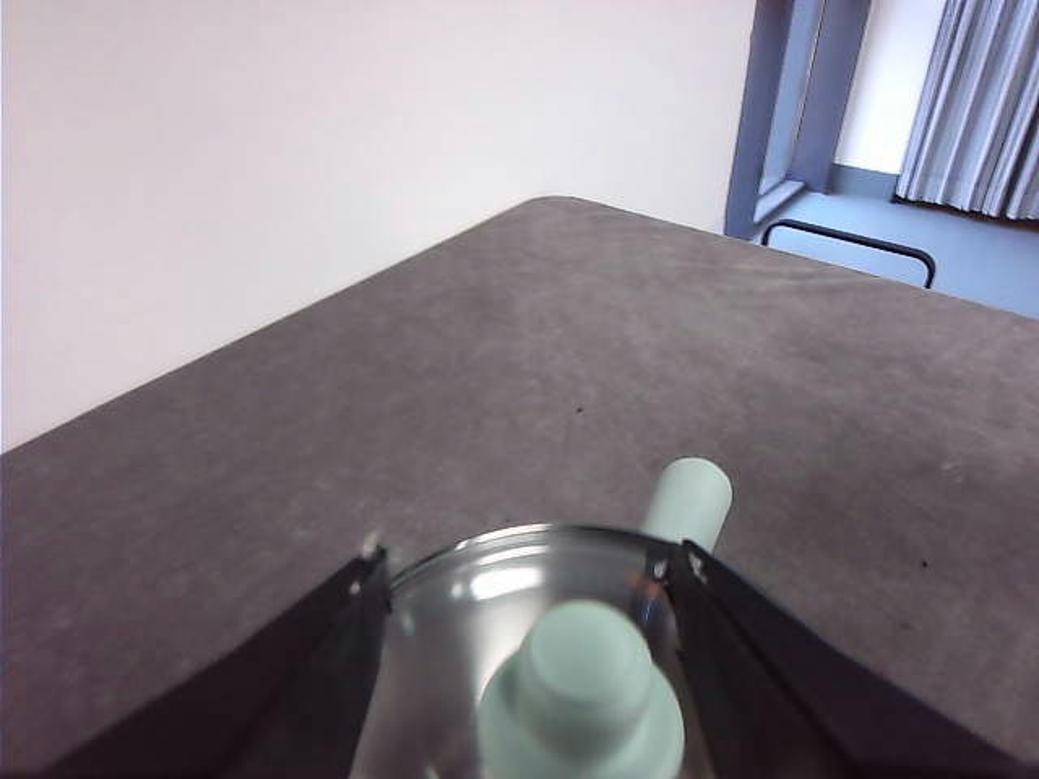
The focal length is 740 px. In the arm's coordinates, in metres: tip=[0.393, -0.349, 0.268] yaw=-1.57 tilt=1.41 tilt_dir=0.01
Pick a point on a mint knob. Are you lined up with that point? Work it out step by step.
Mint knob: at (580, 705)
Spot straight below the gripper: (544, 742)
Error right in the image ≈ 0.008 m
Error up in the image ≈ 0.003 m
Image right, in the arm's axes = (cos(yaw), sin(yaw)) = (cos(-1.57), sin(-1.57)) = (0.001, -1.000)
Image up, in the arm's axes = (-sin(yaw), cos(yaw)) = (1.000, 0.001)
Move = error right × image right + error up × image up = 0.008 × (0.001, -1.000) + 0.003 × (1.000, 0.001) = (0.003, -0.008) m
Target = tip + move = (0.393, -0.349) + (0.003, -0.008) = (0.396, -0.357) m
Length of the move = √(0.003² + (-0.008)²) = 0.009 m
Lined up (within 0.02 m)? 0.009 < 0.02, so yes
